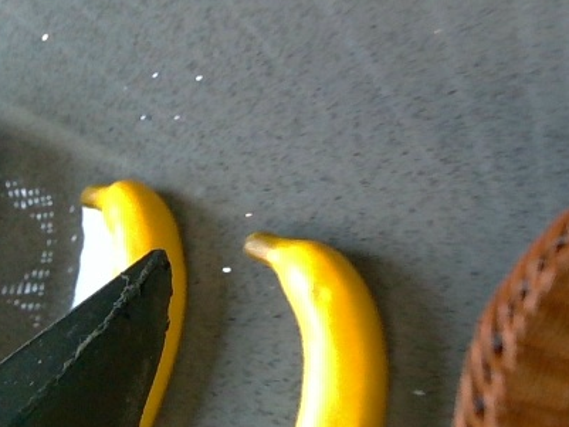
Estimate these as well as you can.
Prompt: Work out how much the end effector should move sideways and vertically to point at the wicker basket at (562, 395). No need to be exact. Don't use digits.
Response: right: eight centimetres, then down: fifteen centimetres

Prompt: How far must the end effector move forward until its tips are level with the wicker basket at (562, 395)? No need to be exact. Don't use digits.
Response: eight centimetres

